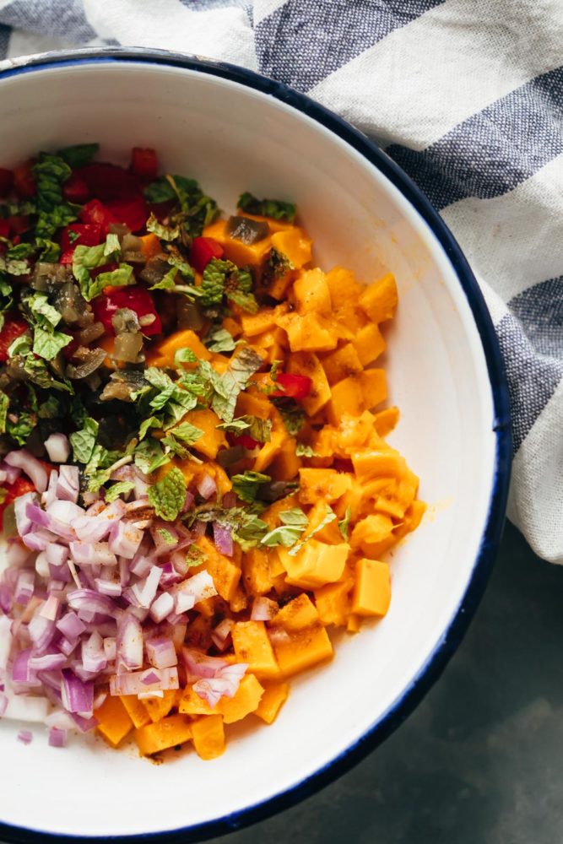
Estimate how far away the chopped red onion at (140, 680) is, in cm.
43.5
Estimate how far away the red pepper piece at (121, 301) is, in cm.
44.6
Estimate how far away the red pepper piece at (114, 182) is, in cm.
45.9
